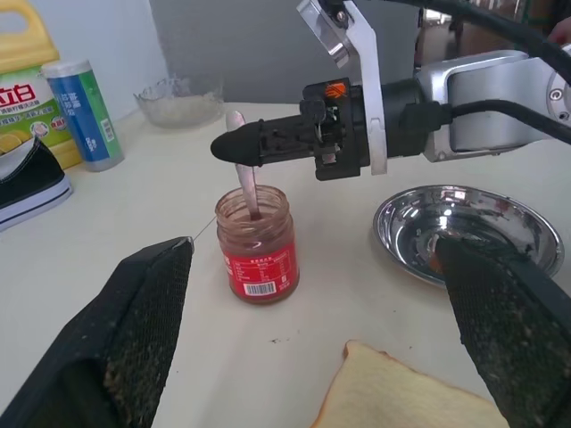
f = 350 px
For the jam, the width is 5.2 cm.
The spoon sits 23.5 cm from the camera.
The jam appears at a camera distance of 23.7 cm.
